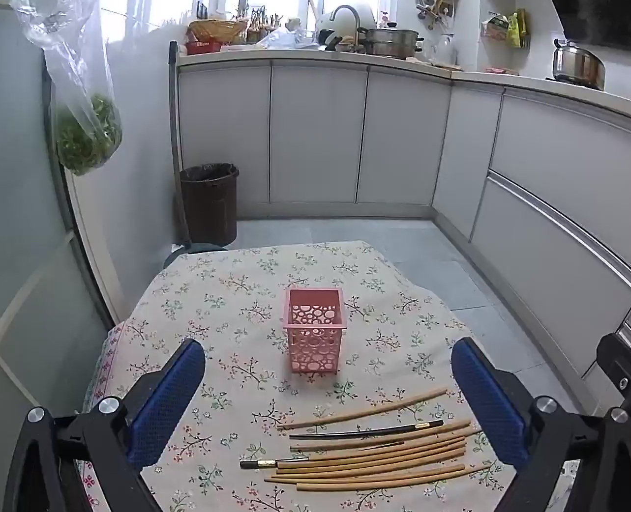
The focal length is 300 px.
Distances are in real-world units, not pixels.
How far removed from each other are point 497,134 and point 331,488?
1146 millimetres

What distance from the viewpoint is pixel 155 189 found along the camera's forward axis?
0.969 m

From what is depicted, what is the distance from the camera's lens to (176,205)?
119.3cm

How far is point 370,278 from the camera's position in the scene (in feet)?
1.982

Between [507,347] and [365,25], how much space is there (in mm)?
1650

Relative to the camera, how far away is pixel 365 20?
1.267 m

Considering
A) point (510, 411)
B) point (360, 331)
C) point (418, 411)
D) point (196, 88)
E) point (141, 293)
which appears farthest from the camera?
point (196, 88)

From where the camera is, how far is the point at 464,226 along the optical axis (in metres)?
1.190

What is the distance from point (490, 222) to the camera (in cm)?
100.5

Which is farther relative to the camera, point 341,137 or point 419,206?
point 419,206

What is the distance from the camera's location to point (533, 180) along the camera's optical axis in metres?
0.748

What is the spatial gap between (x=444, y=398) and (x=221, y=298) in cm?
41.5

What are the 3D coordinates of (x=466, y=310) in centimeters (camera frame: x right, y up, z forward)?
(51.2, -18.7, 92.8)

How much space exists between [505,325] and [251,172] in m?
1.194

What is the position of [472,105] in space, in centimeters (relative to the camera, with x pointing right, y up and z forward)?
(64.0, 62.4, 101.9)

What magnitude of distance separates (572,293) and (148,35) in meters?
1.515

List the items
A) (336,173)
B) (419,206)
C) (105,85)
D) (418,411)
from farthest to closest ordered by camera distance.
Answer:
(419,206)
(336,173)
(418,411)
(105,85)

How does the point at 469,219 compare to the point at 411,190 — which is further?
the point at 411,190

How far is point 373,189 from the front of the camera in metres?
1.408

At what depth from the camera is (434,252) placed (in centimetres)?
124.4

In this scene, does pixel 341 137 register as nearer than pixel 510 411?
No

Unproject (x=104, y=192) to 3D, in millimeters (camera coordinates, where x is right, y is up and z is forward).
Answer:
(-541, 161, 624)

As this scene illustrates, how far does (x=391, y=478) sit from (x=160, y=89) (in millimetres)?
1261
